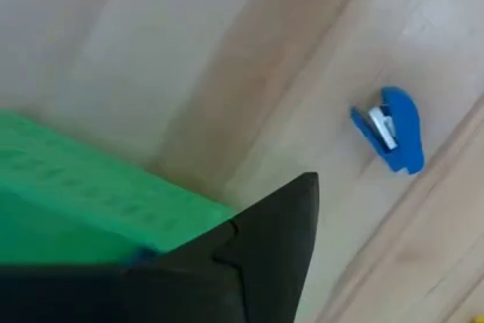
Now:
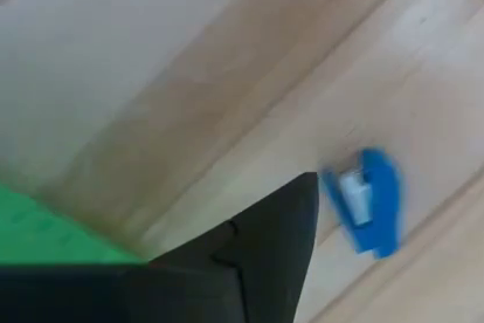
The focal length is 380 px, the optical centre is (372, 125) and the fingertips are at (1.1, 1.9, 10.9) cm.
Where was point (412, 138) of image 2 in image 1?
[421, 71]
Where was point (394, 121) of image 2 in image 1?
[403, 59]
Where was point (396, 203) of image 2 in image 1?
[418, 128]
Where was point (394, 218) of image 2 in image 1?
[418, 138]
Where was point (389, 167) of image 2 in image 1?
[405, 100]
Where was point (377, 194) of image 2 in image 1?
[399, 121]
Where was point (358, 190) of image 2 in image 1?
[383, 120]
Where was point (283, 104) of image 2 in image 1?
[311, 63]
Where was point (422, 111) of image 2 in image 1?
[425, 47]
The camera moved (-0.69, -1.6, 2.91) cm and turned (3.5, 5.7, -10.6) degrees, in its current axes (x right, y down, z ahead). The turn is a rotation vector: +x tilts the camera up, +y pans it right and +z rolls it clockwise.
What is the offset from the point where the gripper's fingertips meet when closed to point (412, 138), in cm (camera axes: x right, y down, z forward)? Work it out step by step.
Match in image 1: (421, 71)
Lens distortion: small
With the camera's turn undone = (421, 71) rotated by (-3.5, -5.7, 10.6) degrees = (390, 101)
Shift in y = 101 - 138 = -37 px
Pixels from centre = 101 - 125 = -24 px
Depth = (focal length * move down - pixels from centre * move ahead) / shift = (380 * (-1.6) - (-24) * 2.91) / (-37) = (-608 - (-69.84)) / (-37) = -538.16 / (-37) = 14.5 cm
Right of the camera = (x - centre x) * depth / focal length = (412 - 372) * 14.5 / 380 = 1.5 cm
Down from the camera = (y - centre y) * depth / focal length = (138 - 125) * 14.5 / 380 = 0.5 cm
From the fingertips = (right, down, depth) - fingertips = (1.5, 0.5, 14.5) - (1.1, 1.9, 10.9) = (0.4, -1.4, 3.6) cm
Between the fingers? no
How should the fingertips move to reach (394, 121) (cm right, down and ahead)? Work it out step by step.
Match in image 1: (403, 59)
Lens distortion: small
With the camera's turn undone = (403, 59) rotated by (-3.5, -5.7, 10.6) degrees = (375, 86)
Shift in y = 86 - 121 = -35 px
Pixels from centre = 86 - 125 = -39 px
Depth = (focal length * move down - pixels from centre * move ahead) / shift = (380 * (-1.6) - (-39) * 2.91) / (-35) = (-608 - (-113.49)) / (-35) = -494.51 / (-35) = 14.1 cm
Right of the camera = (x - centre x) * depth / focal length = (394 - 372) * 14.1 / 380 = 0.8 cm
Down from the camera = (y - centre y) * depth / focal length = (121 - 125) * 14.1 / 380 = -0.1 cm
From the fingertips = (right, down, depth) - fingertips = (0.8, -0.1, 14.1) - (1.1, 1.9, 10.9) = (-0.3, -2.0, 3.2) cm
Between the fingers? no
